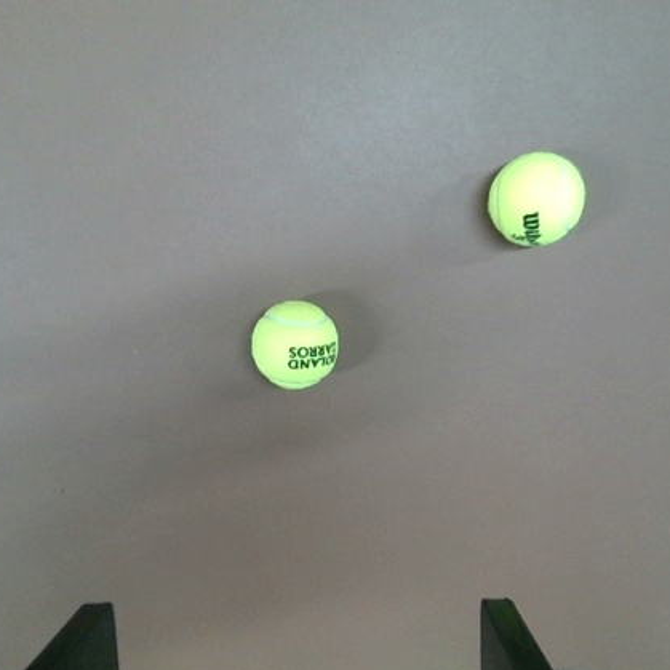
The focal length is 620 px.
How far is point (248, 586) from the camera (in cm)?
59.0
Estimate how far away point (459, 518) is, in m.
0.573
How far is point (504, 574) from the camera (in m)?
0.591
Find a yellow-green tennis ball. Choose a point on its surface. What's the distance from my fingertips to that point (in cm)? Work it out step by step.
Where the fingertips would meet: at (298, 611), depth ≈ 16.4 cm
Yellow-green tennis ball: at (536, 195), depth ≈ 43.2 cm
Ahead = object depth - fingertip depth = 43.2 - 16.4 = 26.8 cm
Right of the fingertips ≈ 14.9 cm
Down from the fingertips ≈ -19.3 cm
Total distance = sqrt(ahead^2 + right^2 + down^2) = sqrt(26.8^2 + 14.9^2 + (-19.3)^2) = 36.2 cm
